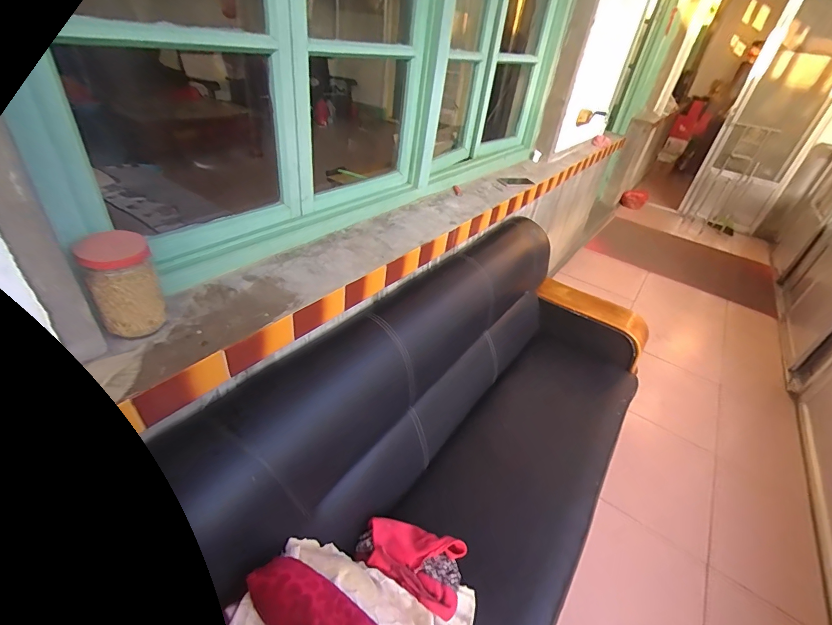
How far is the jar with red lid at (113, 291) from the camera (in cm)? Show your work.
Opposite edges: (100, 231), (146, 336)
True span ≈ 18.7 cm
Span in the image = √((146 - 100)² + (336 - 231)²) = 115 px
Focal length ≈ 390 px
Depth = focal length × true span / span in the image = 390 × 18.7 / 115 = 63.4 cm
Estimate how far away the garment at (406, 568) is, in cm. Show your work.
Opposite edges: (354, 552), (460, 585)
True span ≈ 26.8 cm
Span in the image = √((460 - 354)² + (585 - 552)²) = 111 px
Depth = focal length × true span / span in the image = 390 × 26.8 / 111 = 94.2 cm
